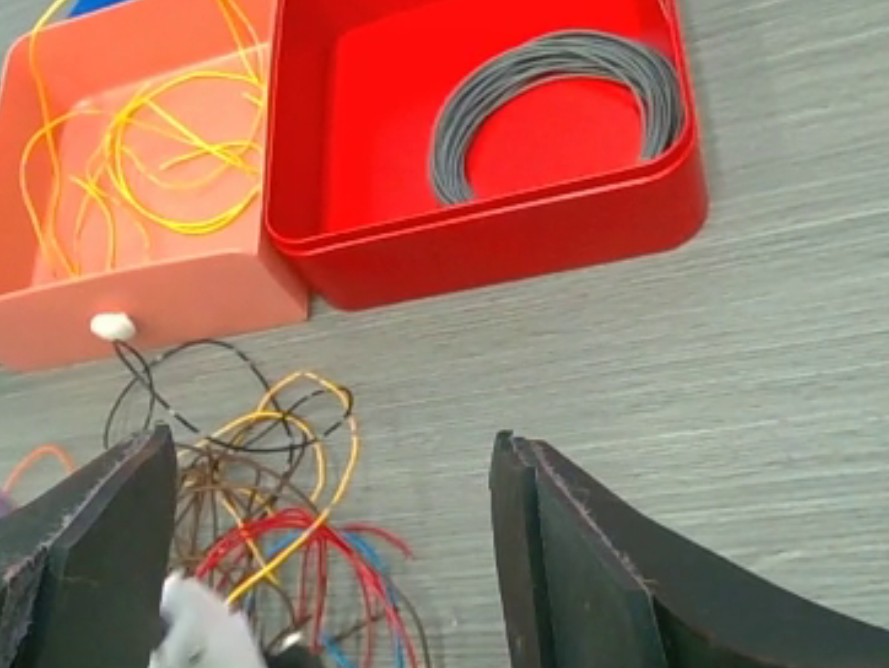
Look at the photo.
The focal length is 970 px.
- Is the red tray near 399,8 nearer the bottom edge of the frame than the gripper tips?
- no
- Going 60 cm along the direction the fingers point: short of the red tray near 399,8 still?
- no
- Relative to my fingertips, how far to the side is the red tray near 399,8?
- 2.8 cm to the right
